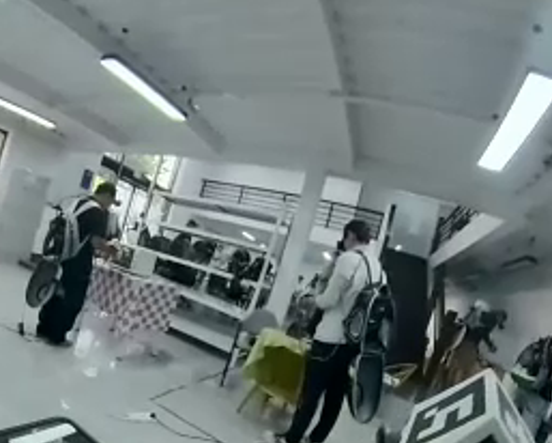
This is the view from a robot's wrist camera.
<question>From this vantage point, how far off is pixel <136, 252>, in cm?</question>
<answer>Looking through the camera, pixel <136, 252> is about 284.1 centimeters away.</answer>
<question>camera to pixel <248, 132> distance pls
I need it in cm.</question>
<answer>The camera sees pixel <248, 132> at a depth of 433.9 centimeters.</answer>
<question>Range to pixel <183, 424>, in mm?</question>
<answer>The distance between the lens and pixel <183, 424> is 1795 millimeters.</answer>
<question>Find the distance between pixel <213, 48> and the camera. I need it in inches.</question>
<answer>Pixel <213, 48> is at a depth of 110.5 inches.</answer>
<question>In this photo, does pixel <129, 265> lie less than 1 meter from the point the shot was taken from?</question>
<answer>no</answer>
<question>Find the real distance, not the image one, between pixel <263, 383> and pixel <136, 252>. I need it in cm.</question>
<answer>The real-world distance between pixel <263, 383> and pixel <136, 252> is approximately 165.2 centimeters.</answer>
